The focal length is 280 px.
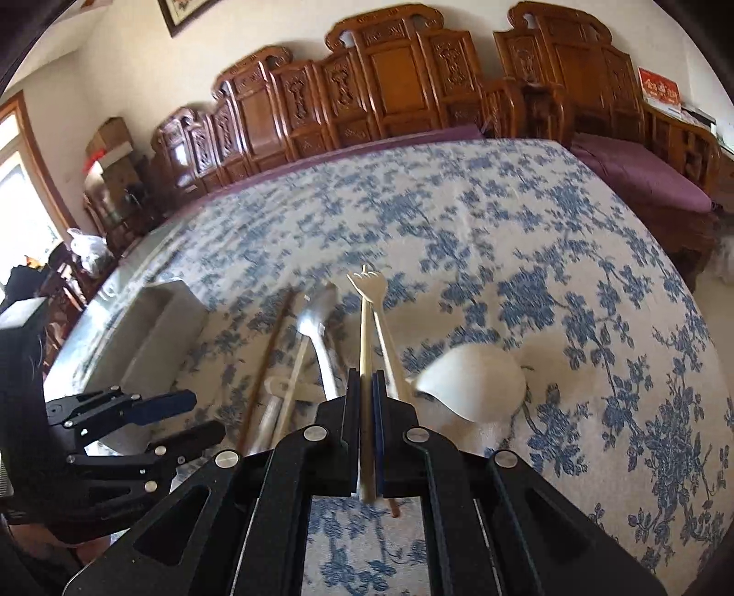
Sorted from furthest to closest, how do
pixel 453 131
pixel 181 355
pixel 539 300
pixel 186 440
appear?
1. pixel 453 131
2. pixel 181 355
3. pixel 539 300
4. pixel 186 440

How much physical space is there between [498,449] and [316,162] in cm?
118.9

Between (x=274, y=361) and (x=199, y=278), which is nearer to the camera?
(x=274, y=361)

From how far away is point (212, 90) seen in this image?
102.8 cm

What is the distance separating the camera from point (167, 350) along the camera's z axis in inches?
9.33

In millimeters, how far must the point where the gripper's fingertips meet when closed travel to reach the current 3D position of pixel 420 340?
82

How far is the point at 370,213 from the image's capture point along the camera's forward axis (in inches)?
13.84

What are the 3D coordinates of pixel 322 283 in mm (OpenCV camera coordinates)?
(-43, -26, 279)

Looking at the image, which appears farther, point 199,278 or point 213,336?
point 199,278

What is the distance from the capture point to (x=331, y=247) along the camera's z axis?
1.048ft

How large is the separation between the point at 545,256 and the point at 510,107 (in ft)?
1.66

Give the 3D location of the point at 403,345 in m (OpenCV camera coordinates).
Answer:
(0.028, 0.026, 0.201)

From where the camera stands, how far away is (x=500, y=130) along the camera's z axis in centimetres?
65.5

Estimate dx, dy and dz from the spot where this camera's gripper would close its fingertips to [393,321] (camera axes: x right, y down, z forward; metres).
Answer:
(0.021, -0.027, 0.090)

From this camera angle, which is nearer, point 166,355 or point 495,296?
point 495,296

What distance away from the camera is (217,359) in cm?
24.6

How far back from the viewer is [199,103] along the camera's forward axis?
43.84 inches

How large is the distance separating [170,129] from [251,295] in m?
1.85

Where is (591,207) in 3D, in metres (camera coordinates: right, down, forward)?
(0.278, -0.125, 0.248)

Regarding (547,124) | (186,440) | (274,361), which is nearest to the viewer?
(186,440)

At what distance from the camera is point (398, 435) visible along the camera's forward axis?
8.0cm

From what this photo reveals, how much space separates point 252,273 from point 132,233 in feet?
5.86

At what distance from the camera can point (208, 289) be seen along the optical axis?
13.69 inches

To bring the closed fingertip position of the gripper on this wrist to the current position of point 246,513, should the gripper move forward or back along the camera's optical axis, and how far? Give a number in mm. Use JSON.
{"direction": "back", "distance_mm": 74}

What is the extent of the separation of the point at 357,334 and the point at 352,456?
14.9 cm

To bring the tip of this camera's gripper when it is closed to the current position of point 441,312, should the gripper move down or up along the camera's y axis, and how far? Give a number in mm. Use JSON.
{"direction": "up", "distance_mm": 34}

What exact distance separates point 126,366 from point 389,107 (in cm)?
122.5
